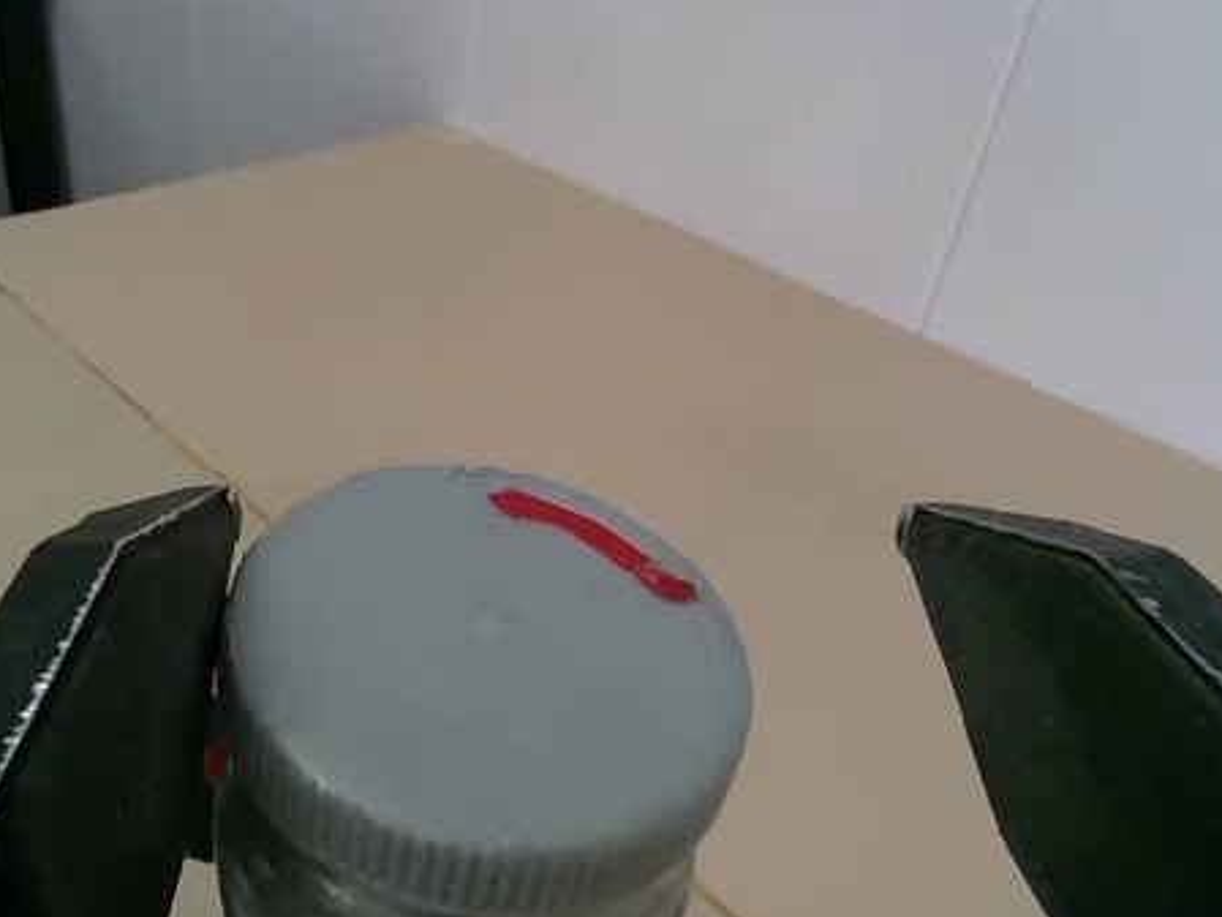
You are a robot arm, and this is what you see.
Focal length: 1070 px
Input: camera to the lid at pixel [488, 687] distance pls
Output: 7.8 cm.
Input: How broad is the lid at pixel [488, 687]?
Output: 4.0 cm.
